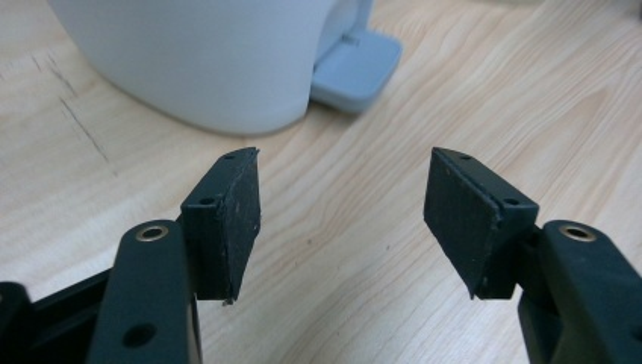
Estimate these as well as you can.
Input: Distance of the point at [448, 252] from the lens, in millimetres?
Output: 96
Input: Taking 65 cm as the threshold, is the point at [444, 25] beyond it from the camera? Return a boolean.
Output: False
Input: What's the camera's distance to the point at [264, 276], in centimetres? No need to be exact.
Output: 15
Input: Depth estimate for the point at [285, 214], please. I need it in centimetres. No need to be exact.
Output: 17
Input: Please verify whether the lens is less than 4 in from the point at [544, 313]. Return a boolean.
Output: True
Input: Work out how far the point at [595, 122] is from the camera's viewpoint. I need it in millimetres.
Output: 233
